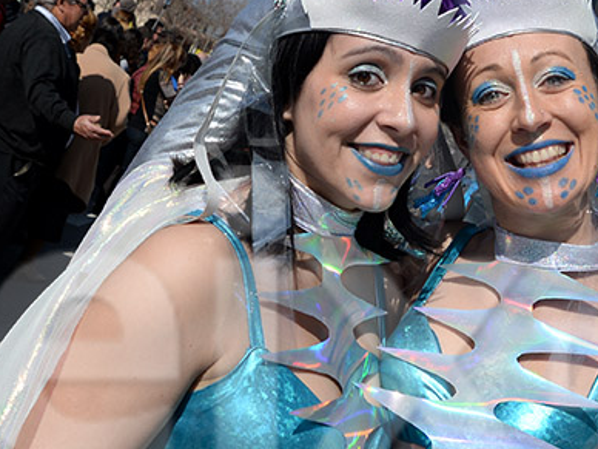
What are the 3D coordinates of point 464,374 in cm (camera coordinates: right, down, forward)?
(30, 27, 158)

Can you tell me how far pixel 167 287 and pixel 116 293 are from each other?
7cm

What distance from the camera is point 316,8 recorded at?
1.59 metres

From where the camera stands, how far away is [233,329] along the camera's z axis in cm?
144

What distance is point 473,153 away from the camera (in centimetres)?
176

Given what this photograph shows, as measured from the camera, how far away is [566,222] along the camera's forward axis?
1.73 meters

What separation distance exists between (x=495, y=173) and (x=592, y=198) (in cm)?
23

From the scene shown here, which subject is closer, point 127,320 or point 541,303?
point 127,320

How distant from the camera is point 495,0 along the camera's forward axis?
173 cm

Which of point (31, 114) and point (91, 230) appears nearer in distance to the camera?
point (91, 230)

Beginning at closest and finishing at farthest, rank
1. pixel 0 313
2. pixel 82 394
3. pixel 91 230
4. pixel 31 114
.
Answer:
pixel 82 394 → pixel 91 230 → pixel 0 313 → pixel 31 114

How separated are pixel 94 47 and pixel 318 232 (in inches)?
188

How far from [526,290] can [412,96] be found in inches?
17.1

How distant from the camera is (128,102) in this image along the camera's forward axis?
602 centimetres

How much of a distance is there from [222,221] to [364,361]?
1.23 ft

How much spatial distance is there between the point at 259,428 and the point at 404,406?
266mm

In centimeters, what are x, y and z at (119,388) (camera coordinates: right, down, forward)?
(-25, 23, 131)

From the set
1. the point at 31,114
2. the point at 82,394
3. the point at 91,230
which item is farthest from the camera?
the point at 31,114

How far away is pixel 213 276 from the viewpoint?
1.41 metres

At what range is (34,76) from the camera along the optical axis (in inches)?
190

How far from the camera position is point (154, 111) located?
27.4 ft

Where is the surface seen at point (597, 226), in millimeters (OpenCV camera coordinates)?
(618, 3, 1793)

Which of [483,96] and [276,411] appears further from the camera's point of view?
[483,96]
